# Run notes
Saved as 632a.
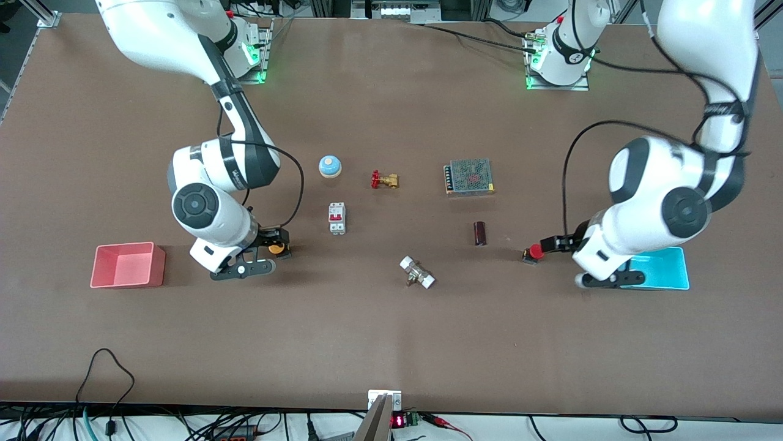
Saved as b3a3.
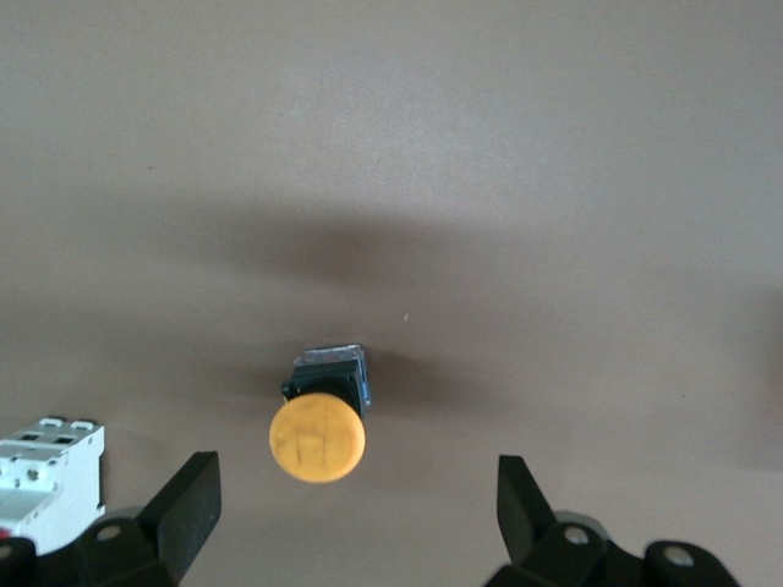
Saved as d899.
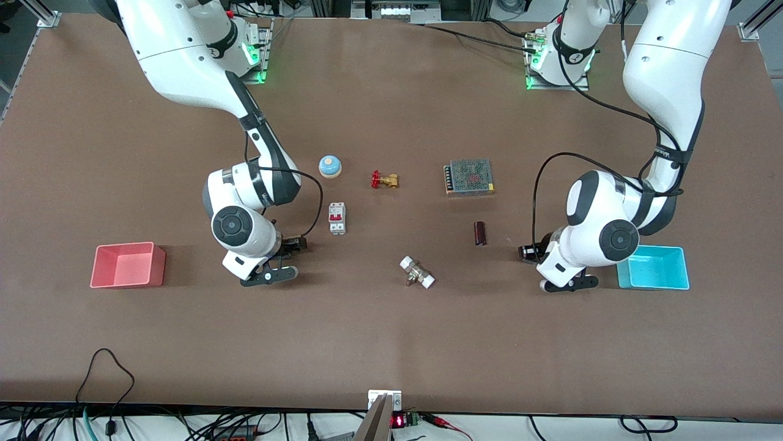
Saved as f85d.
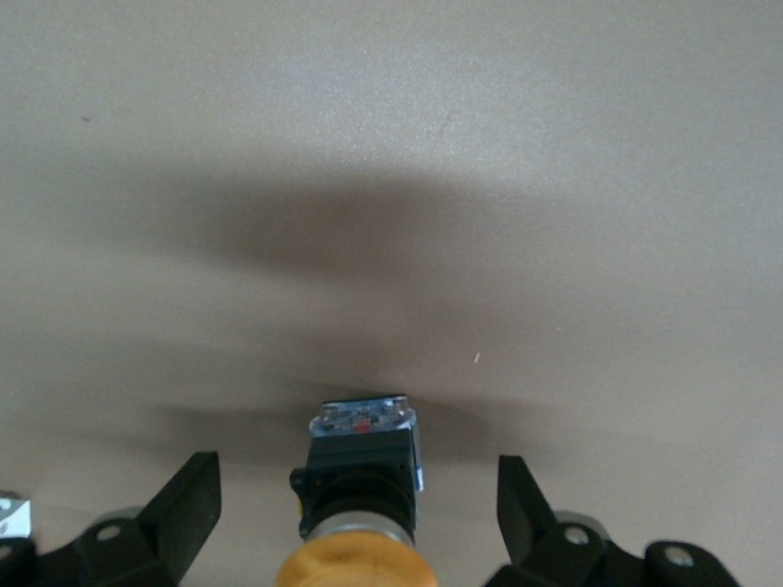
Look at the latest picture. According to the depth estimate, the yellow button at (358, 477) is 13 cm from the camera.
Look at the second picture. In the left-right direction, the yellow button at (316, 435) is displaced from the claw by 2 cm left.
